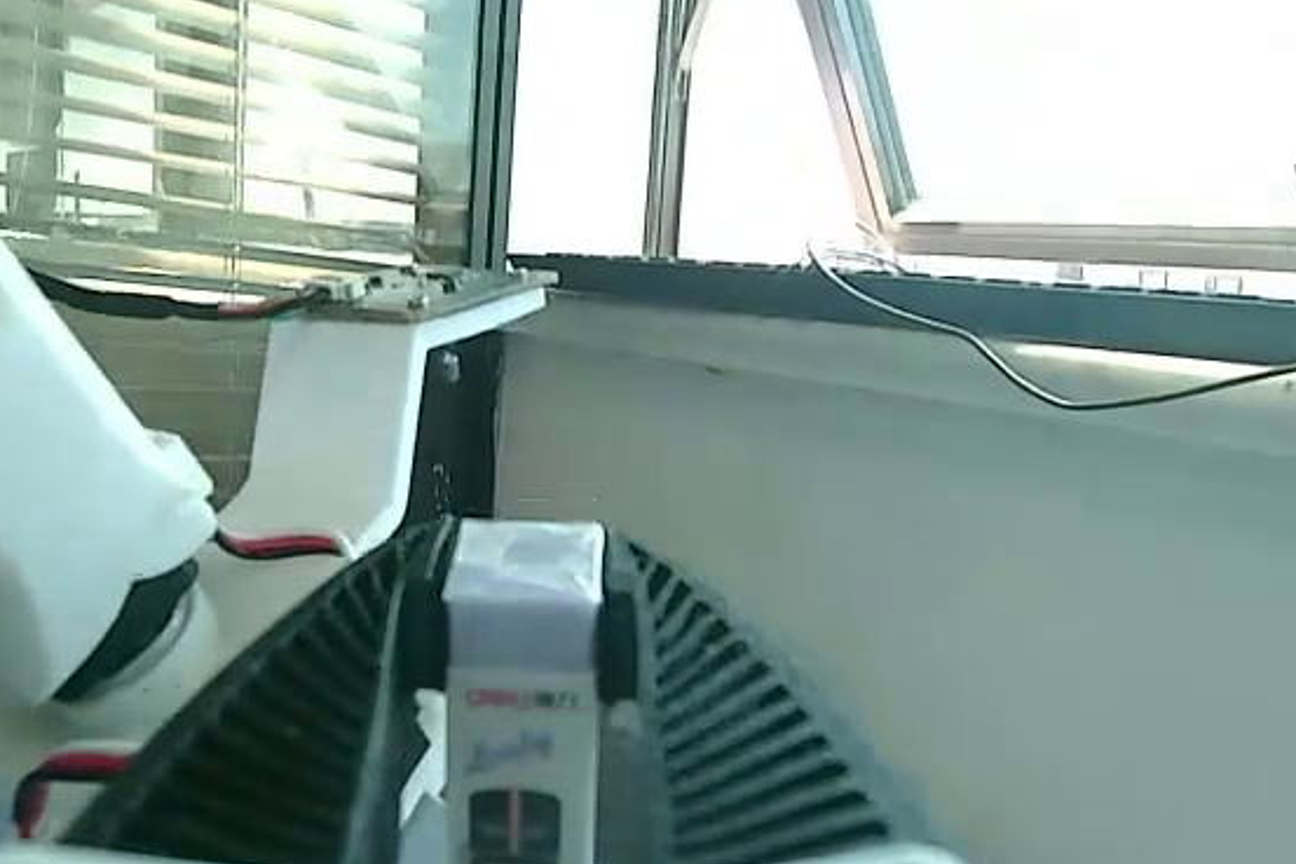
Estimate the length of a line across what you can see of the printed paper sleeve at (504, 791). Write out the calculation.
True span ≈ 1.7 cm
Opposite edges: (448, 790), (594, 793)
Span in the image = √((594 − 448)² + (793 − 790)²) = 146 px
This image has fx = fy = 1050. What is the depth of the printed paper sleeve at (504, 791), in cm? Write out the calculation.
Depth = focal length × true span ÷ span in the image = 1050 × 1.7 ÷ 146 = 12.2 cm
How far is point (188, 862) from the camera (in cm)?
7.5
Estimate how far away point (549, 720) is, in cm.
11.7
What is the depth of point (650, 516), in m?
0.663
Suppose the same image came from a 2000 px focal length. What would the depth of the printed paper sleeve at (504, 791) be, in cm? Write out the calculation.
Depth = focal length × true span ÷ span in the image = 2000 × 1.7 ÷ 146 = 23.3 cm
